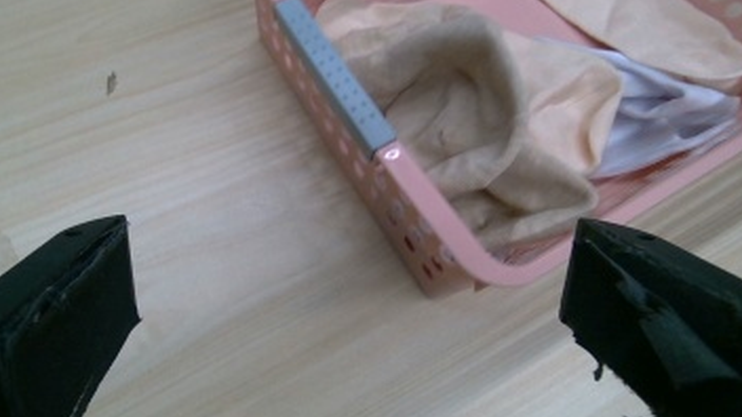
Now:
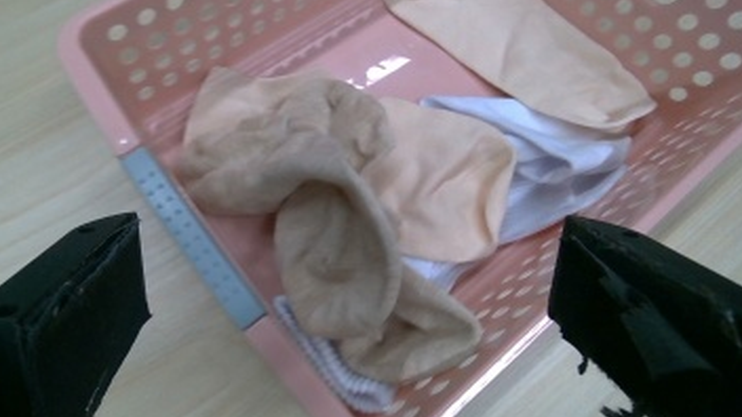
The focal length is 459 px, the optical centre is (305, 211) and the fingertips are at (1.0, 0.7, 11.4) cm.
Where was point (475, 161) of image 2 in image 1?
[580, 90]
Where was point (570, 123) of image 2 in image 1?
[676, 74]
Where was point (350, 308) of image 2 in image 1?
[470, 161]
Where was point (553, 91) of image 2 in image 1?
[659, 48]
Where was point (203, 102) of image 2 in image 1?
[324, 16]
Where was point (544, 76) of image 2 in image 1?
[651, 35]
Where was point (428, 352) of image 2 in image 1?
[540, 218]
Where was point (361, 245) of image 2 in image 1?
[477, 122]
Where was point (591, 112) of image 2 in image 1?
[699, 67]
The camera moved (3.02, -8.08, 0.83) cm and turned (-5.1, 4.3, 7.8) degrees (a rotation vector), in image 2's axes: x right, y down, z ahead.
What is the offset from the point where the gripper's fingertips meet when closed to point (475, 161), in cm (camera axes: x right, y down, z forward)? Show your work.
In image 1: (580, 90)
Lens distortion: small
With the camera's turn undone = (580, 90) rotated by (5.1, -4.3, -7.8) degrees = (522, 17)
Disparity in y = 17 − 161 = -144 px
Pixels from centre = 17 − 211 = -194 px
Depth = (focal length × move down − pixels from centre × move ahead) ÷ disparity = (459 × (-8.08) − (-194) × 0.83) ÷ (-144) = (-3708.72 − (-161.02)) ÷ (-144) = -3547.7 ÷ (-144) = 24.6 cm
Right of the camera = (x − centre x) × depth ÷ focal length = (475 − 305) × 24.6 ÷ 459 = 9.1 cm
Down from the camera = (y − centre y) × depth ÷ focal length = (161 − 211) × 24.6 ÷ 459 = -2.7 cm
From the fingertips = (right, down, depth) − fingertips = (9.1, -2.7, 24.6) − (1.0, 0.7, 11.4) = (8.1, -3.4, 13.2) cm
If I closed now, would that point be between the fingertips? no
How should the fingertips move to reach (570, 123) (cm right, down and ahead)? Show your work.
In image 1: (676, 74)
Lens distortion: small
With the camera's turn undone = (676, 74) rotated by (5.1, -4.3, -7.8) degrees = (610, -9)
Disparity in y = -9 − 123 = -132 px
Pixels from centre = -9 − 211 = -220 px
Depth = (focal length × move down − pixels from centre × move ahead) ÷ disparity = (459 × (-8.08) − (-220) × 0.83) ÷ (-132) = (-3708.72 − (-182.6)) ÷ (-132) = -3526.12 ÷ (-132) = 26.7 cm
Right of the camera = (x − centre x) × depth ÷ focal length = (570 − 305) × 26.7 ÷ 459 = 15.4 cm
Down from the camera = (y − centre y) × depth ÷ focal length = (123 − 211) × 26.7 ÷ 459 = -5.1 cm
From the fingertips = (right, down, depth) − fingertips = (15.4, -5.1, 26.7) − (1.0, 0.7, 11.4) = (14.4, -5.8, 15.3) cm
If I closed now, would that point be between the fingertips? no
